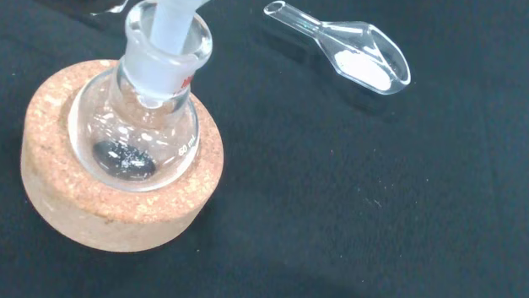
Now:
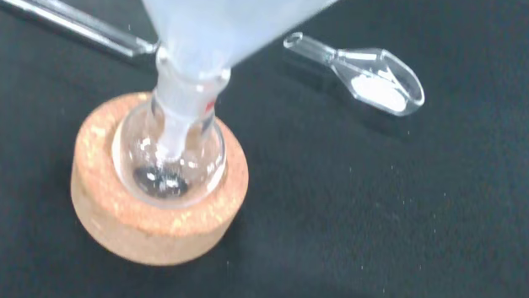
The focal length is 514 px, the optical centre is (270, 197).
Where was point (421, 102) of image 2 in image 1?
[407, 82]
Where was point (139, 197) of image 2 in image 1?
[99, 177]
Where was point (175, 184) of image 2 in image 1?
[142, 165]
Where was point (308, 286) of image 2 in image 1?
[284, 276]
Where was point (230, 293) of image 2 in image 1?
[200, 284]
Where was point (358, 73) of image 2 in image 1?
[342, 47]
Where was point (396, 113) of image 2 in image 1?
[381, 92]
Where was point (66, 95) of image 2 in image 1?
[18, 57]
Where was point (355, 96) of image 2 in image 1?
[339, 72]
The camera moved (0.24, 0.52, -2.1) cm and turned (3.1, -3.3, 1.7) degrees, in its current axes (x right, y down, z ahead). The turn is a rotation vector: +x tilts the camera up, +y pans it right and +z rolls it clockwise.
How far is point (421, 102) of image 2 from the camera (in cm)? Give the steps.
In image 1: (407, 82)
Lens distortion: small
With the camera's turn undone = (407, 82) rotated by (-3.1, 3.3, -1.7) degrees = (434, 105)
Shift in x = 434 − 421 = 13 px
Pixels from centre = 434 − 270 = 164 px
Depth = (focal length × move right − pixels from centre × move ahead) ÷ shift = (514 × 0.24 − 164 × (-2.1)) ÷ 13 = (123.36 − (-344.4)) ÷ 13 = 467.76 ÷ 13 = 36.0 cm
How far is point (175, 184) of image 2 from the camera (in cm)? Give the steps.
In image 1: (142, 165)
Lens distortion: small
With the camera's turn undone = (142, 165) rotated by (-3.1, 3.3, -1.7) degrees = (173, 196)
Shift in y = 196 − 184 = 12 px
Pixels from centre = 196 − 197 = -1 px
Depth = (focal length × move down − pixels from centre × move ahead) ÷ shift = (514 × 0.52 − (-1) × (-2.1)) ÷ 12 = (267.28 − 2.1) ÷ 12 = 265.18 ÷ 12 = 22.1 cm
